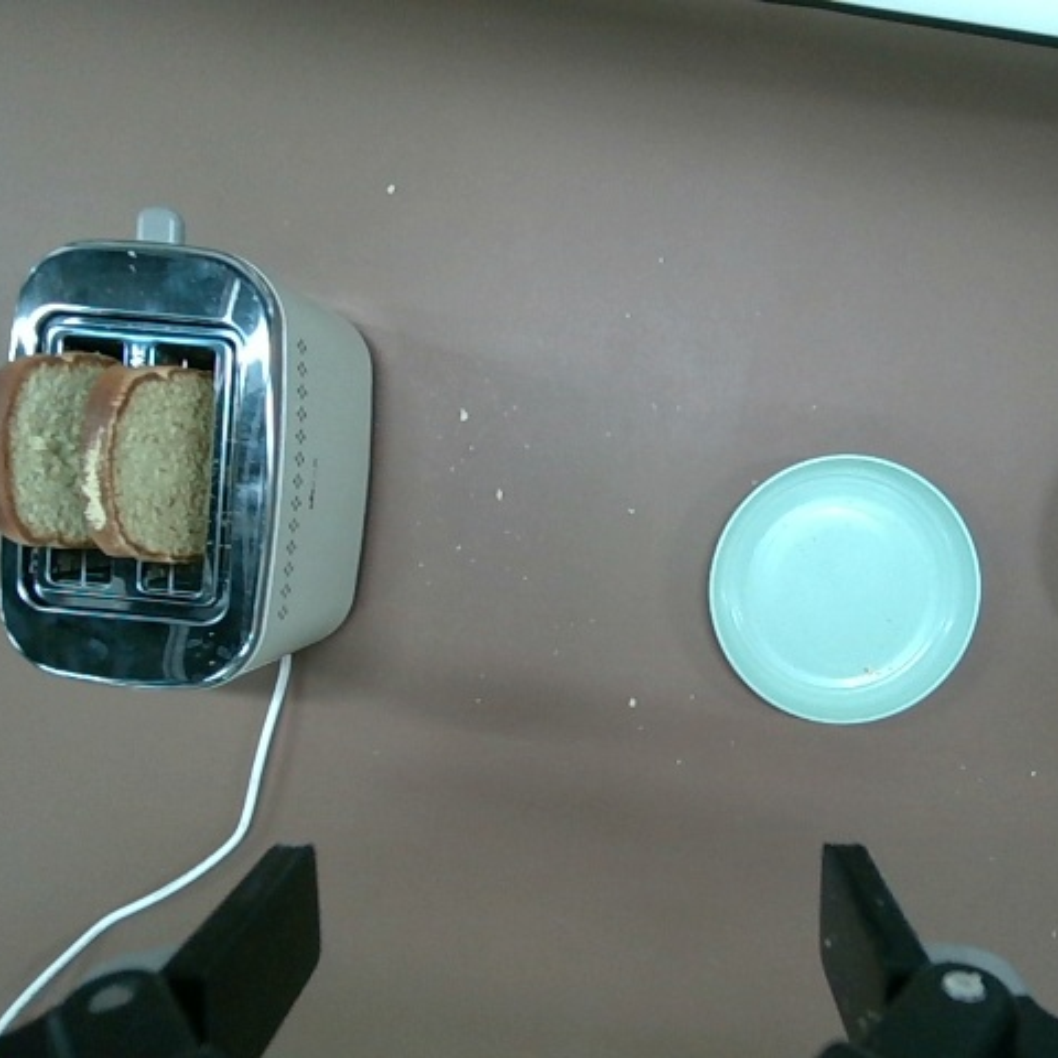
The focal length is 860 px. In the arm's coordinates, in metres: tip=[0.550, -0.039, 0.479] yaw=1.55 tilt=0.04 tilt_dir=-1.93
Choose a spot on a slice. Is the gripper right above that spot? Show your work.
Slice: at (34, 402)
Spot straight below the gripper: (635, 571)
Offset right in the picture ≈ -0.304 m
Offset up in the picture ≈ 0.117 m
Picture right, in the arm's axes = (cos(yaw), sin(yaw)) = (cos(1.55), sin(1.55)) = (0.021, 1.000)
Picture up, in the arm's axes = (-sin(yaw), cos(yaw)) = (-1.000, 0.021)
Move = offset right × picture right + offset up × picture up = -0.304 × (0.021, 1.000) + 0.117 × (-1.000, 0.021) = (-0.123, -0.302) m
Target = tip + move = (0.550, -0.039) + (-0.123, -0.302) = (0.427, -0.341) m
Length of the move = √((-0.123)² + (-0.302)²) = 0.326 m
Lined up (within 0.02 m)? 0.326 ≥ 0.02, so no
